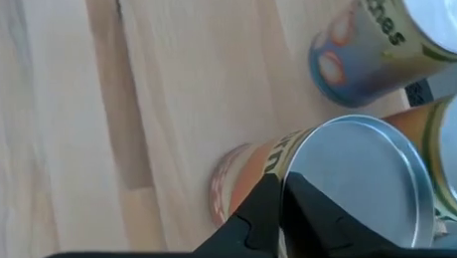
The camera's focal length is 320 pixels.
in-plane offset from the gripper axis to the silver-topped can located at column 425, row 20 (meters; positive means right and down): 0.077, -0.053
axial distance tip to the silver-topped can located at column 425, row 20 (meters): 0.071
